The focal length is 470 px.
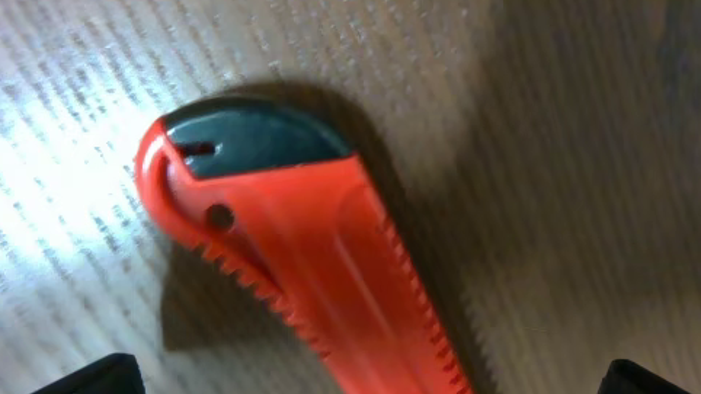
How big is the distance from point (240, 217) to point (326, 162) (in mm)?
18

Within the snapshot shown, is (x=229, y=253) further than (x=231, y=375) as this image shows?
No

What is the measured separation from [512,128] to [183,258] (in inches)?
2.96

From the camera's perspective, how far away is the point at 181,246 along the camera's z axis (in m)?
0.10

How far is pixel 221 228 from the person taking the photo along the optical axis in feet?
0.29

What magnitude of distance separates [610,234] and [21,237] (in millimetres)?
129

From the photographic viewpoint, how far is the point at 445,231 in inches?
4.12

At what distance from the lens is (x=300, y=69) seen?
0.09m

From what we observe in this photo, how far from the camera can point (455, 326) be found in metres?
0.11

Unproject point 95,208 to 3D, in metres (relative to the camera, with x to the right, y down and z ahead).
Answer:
(-0.052, 0.002, 0.098)

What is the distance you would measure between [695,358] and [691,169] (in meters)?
0.05

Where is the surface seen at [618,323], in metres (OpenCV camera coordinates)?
(0.068, 0.032, 0.115)

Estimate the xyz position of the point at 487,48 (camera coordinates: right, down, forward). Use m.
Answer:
(0.028, -0.030, 0.095)

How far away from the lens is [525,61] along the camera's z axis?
3.80 inches

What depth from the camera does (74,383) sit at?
79 mm

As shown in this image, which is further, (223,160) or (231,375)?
(231,375)

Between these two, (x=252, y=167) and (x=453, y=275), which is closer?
(x=252, y=167)

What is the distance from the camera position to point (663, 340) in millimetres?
117

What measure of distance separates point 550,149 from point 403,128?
0.108 feet

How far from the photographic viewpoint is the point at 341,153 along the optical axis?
0.08m

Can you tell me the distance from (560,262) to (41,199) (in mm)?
113
